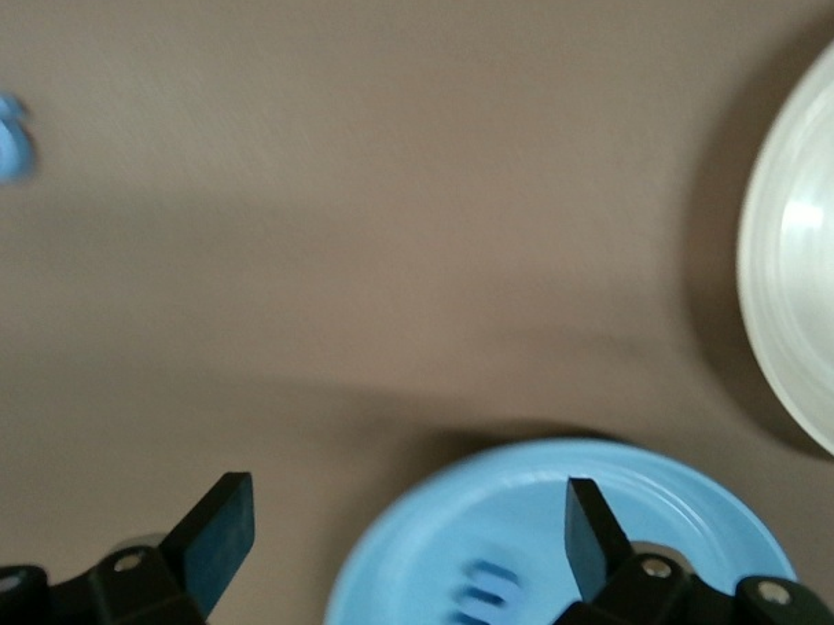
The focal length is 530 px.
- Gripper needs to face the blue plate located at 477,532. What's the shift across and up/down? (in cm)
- Just 2.5 cm to the right and 4.2 cm down.
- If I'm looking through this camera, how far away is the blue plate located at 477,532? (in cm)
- Roughly 22.8 cm.
